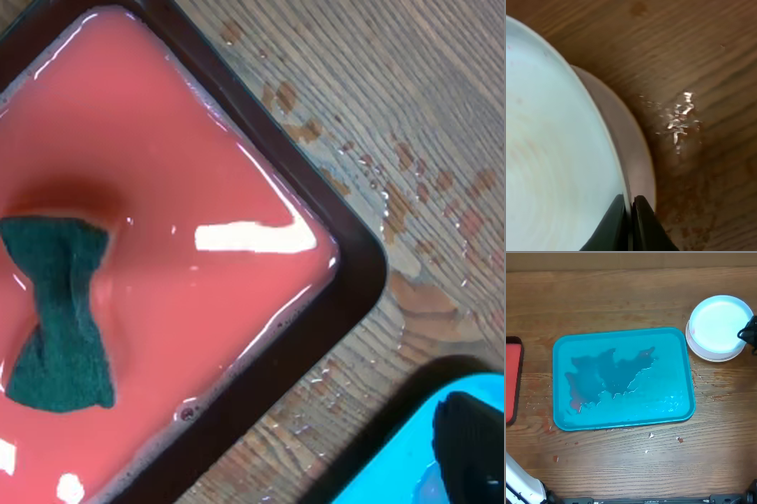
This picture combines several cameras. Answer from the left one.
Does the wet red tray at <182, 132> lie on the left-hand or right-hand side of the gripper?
left
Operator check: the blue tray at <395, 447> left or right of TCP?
right
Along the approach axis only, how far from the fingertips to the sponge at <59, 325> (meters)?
0.094
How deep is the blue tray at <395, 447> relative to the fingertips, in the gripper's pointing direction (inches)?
5.0
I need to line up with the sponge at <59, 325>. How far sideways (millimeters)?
left by 64
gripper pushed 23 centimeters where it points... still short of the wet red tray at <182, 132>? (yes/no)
no
